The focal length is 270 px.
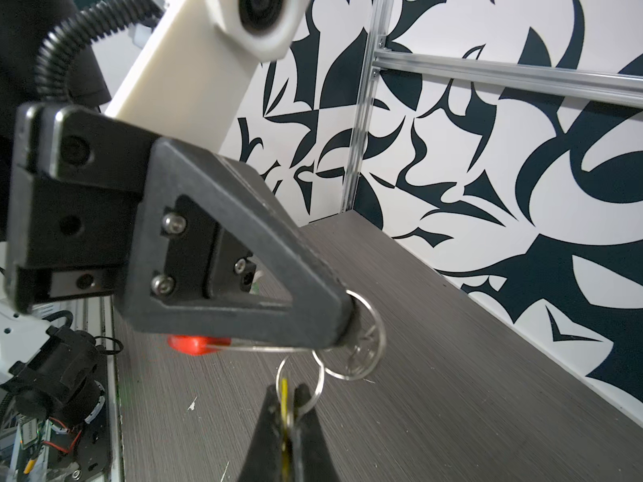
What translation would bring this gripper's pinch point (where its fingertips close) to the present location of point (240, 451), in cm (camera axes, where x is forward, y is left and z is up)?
(27.3, 10.2, -22.8)

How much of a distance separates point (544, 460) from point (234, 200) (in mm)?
576

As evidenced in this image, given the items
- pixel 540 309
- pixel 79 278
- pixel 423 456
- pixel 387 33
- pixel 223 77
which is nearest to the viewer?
pixel 79 278

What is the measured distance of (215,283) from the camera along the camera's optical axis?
0.351 ft

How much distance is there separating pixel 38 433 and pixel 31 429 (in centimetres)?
1.0

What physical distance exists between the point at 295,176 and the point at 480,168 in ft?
1.470

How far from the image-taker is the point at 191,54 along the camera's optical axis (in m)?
0.095

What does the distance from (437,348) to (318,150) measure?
1.832ft

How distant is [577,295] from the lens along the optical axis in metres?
0.547

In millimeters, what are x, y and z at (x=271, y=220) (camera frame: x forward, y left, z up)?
(83, 16, 6)

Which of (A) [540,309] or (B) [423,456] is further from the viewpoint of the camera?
(A) [540,309]

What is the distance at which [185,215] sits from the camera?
8.8 centimetres

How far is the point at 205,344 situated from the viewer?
0.089m

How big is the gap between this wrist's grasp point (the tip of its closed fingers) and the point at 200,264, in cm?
5.5

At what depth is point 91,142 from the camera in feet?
0.229

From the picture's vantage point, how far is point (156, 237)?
86mm

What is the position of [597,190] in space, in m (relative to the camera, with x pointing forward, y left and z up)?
(0.494, -0.432, 0.075)

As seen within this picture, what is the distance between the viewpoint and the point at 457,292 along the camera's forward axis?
0.677 meters

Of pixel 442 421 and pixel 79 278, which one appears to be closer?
pixel 79 278

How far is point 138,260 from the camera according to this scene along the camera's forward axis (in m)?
0.088

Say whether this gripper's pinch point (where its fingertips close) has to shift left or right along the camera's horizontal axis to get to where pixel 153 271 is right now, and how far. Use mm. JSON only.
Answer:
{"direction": "left", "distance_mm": 45}

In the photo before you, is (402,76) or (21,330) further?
(402,76)

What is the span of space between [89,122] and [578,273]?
69.9 cm

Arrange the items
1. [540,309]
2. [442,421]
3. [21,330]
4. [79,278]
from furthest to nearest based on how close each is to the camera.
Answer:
[540,309] > [442,421] > [21,330] > [79,278]

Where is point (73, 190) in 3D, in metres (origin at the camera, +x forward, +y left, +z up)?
(0.073, 0.076, 0.014)

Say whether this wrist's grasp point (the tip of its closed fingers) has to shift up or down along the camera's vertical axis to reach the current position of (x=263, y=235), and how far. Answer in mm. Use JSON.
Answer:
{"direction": "up", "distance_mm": 53}

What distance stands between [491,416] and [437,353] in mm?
110
